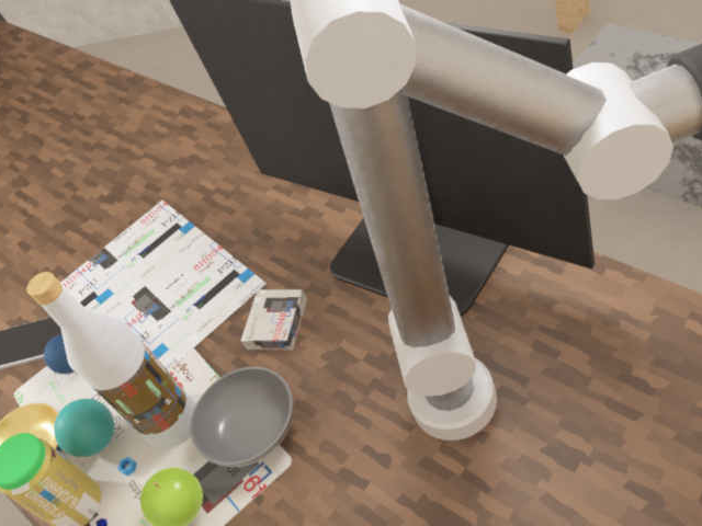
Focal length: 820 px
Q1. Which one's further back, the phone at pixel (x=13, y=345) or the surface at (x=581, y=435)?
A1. The phone at pixel (x=13, y=345)

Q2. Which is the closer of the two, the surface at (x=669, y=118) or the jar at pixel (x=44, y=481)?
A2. The surface at (x=669, y=118)

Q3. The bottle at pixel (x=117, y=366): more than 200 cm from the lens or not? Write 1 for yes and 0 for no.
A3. 0

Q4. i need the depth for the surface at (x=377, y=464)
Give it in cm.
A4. Approx. 93.9 cm

